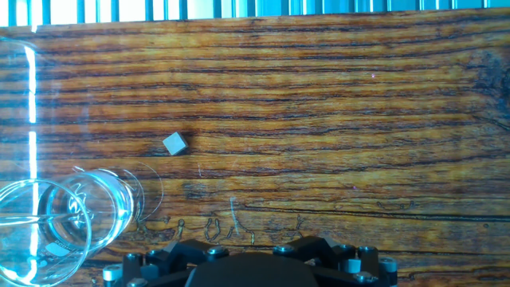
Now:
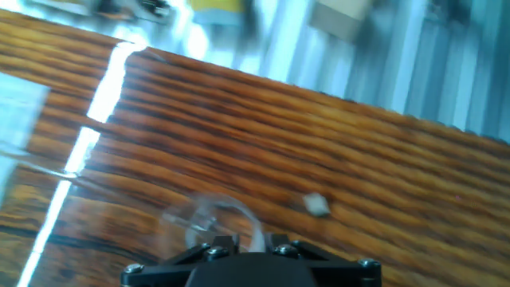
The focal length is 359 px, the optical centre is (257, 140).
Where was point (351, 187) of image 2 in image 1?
[211, 114]
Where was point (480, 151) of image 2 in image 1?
[331, 33]
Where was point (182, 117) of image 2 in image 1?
[5, 98]
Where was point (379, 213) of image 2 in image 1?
[245, 130]
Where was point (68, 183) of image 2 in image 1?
out of view
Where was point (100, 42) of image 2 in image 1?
out of view
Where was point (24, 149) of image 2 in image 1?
out of view
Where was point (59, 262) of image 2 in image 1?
out of view
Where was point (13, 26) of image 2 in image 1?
out of view
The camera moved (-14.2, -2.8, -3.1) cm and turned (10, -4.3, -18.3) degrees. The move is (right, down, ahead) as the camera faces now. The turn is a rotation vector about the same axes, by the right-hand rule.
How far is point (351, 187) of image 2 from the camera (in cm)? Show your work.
Match in image 1: (211, 114)
Lens distortion: small
Without the rotation = (211, 114) rotated by (-10, 4.3, 18.3) degrees = (238, 167)
Disparity in x = 238 - 351 = -113 px
Pixels from centre = 238 - 257 = -19 px
Depth = (focal length * move right - pixels from centre * move ahead) / disparity = (359 * (-14.2) - (-19) * (-3.1)) / (-113) = (-5097.8 - 58.9) / (-113) = -5156.7 / (-113) = 45.6 cm
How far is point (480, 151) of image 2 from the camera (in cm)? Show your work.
Match in image 1: (331, 33)
Lens distortion: small
Without the rotation = (331, 33) rotated by (-10, 4.3, 18.3) degrees = (377, 128)
Disparity in x = 377 - 480 = -103 px
Pixels from centre = 377 - 257 = 120 px
Depth = (focal length * move right - pixels from centre * move ahead) / disparity = (359 * (-14.2) - 120 * (-3.1)) / (-103) = (-5097.8 - (-372)) / (-103) = -4725.8 / (-103) = 45.9 cm
